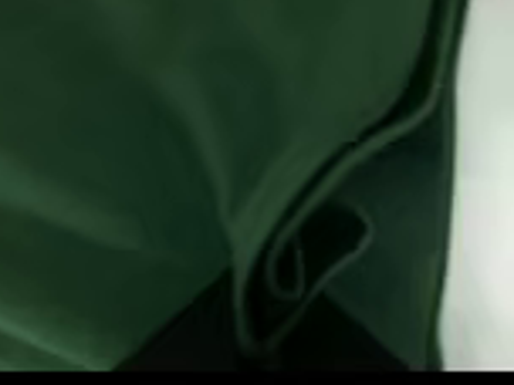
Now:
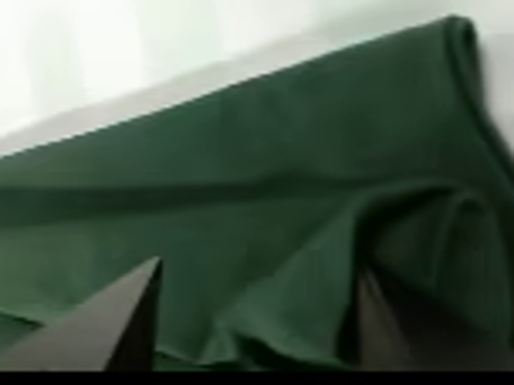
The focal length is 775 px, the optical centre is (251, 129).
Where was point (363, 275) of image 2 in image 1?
moved
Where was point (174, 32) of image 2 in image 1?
out of view
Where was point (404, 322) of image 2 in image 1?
on the gripper
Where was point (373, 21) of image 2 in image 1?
out of view
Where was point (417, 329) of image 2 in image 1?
on the gripper
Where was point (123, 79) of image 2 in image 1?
out of view
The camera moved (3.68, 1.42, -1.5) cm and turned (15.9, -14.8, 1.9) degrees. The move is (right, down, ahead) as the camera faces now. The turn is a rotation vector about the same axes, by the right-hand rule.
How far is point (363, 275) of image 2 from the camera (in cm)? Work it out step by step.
In image 1: it moved, so can't triangulate
Estimated depth ≈ 18.5 cm
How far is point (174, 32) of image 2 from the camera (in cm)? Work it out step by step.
In image 1: out of view, so can't triangulate
Estimated depth ≈ 25.6 cm
